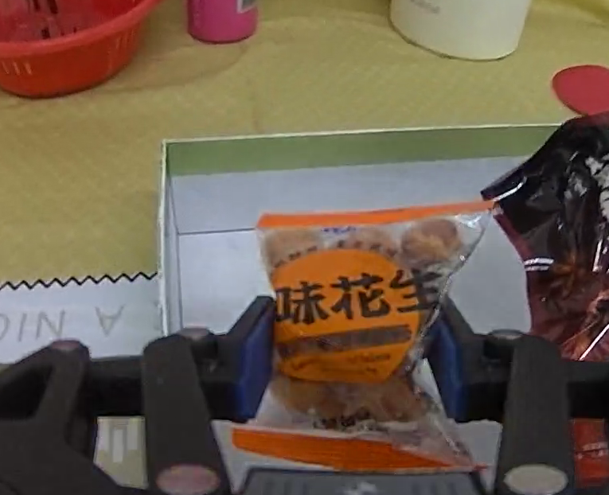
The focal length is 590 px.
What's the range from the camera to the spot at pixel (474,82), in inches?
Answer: 18.8 in
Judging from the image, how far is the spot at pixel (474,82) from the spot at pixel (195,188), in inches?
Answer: 11.2 in
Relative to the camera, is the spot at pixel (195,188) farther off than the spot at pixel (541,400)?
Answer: yes
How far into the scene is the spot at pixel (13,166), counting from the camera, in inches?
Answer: 14.3 in
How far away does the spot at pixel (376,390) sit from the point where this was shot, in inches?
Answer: 5.4 in
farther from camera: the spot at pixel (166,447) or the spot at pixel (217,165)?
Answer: the spot at pixel (217,165)
